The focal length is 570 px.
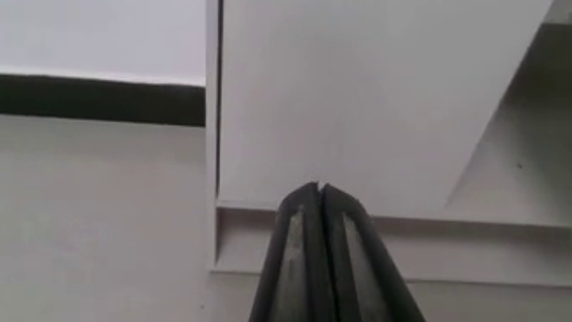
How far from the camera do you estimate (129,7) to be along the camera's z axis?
2.378 feet

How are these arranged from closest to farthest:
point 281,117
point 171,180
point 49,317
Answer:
point 281,117, point 49,317, point 171,180

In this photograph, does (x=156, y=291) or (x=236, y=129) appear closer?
(x=236, y=129)

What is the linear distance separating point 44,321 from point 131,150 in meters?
0.270

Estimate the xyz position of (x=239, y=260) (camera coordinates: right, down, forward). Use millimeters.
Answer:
(-58, 123, 690)

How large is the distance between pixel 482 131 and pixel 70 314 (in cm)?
48.3

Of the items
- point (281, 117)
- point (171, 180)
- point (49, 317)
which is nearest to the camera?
point (281, 117)

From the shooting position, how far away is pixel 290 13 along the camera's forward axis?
1.419 ft

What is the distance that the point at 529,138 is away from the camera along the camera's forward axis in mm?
706

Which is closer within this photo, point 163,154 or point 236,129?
point 236,129

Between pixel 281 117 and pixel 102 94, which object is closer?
pixel 281 117

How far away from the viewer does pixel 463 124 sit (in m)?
0.523

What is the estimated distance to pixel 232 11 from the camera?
0.428 metres

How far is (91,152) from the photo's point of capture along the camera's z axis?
790mm

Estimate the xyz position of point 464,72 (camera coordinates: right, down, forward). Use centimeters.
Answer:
(14.6, -7.2, 48.1)

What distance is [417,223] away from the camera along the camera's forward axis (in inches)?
29.43

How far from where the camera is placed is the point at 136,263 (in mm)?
687

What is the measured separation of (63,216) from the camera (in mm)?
717

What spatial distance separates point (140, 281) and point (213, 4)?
38.1cm

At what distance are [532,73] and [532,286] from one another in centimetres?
28.2

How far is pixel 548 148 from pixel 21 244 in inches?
25.71

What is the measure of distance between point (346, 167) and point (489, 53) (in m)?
0.164

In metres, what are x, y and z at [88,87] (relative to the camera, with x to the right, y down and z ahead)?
(-0.274, -0.099, 0.794)
